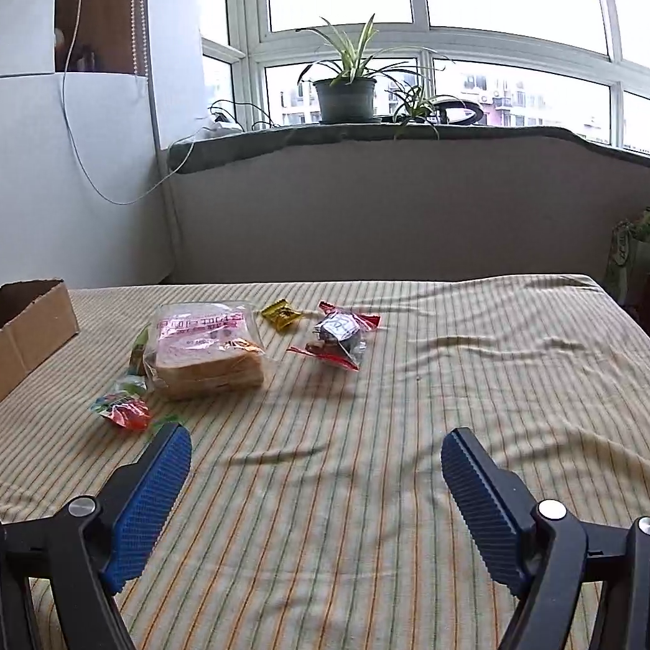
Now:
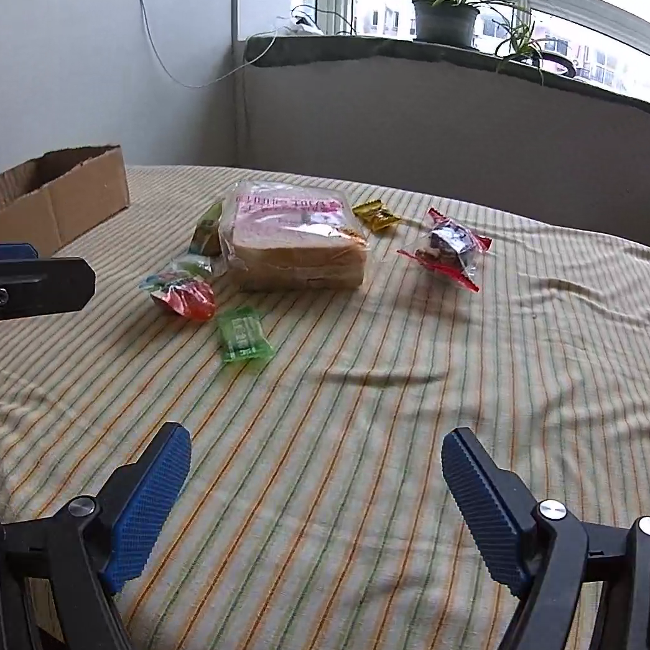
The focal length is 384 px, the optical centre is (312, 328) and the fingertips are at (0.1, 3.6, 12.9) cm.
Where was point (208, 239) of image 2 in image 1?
[140, 361]
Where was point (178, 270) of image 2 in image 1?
[119, 391]
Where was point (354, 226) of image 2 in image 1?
[251, 334]
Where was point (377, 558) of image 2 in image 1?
[271, 586]
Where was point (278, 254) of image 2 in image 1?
[190, 370]
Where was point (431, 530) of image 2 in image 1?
[313, 564]
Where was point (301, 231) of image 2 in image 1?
[206, 348]
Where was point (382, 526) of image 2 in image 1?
[274, 564]
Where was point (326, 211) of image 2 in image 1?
[228, 325]
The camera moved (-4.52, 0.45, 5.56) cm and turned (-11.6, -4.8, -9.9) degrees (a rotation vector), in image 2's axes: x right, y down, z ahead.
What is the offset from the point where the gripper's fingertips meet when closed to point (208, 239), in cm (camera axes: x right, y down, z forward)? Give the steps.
In image 1: (140, 361)
Lens distortion: too large to triangulate
Estimated depth: about 24.7 cm
Right of the camera: about -7.0 cm
Down from the camera: about -6.0 cm
From the fingertips = (right, down, depth) - fingertips = (-7.0, -6.0, 24.7) - (0.1, 3.6, 12.9) = (-7.1, -9.6, 11.8) cm
Between the fingers? no
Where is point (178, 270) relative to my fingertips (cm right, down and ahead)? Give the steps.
In image 1: (119, 391)
Lens distortion: too large to triangulate
Estimated depth: about 22.9 cm
Right of the camera: about -8.4 cm
Down from the camera: about -3.6 cm
From the fingertips = (right, down, depth) - fingertips = (-8.4, -3.6, 22.9) - (0.1, 3.6, 12.9) = (-8.5, -7.2, 10.0) cm
Between the fingers? no
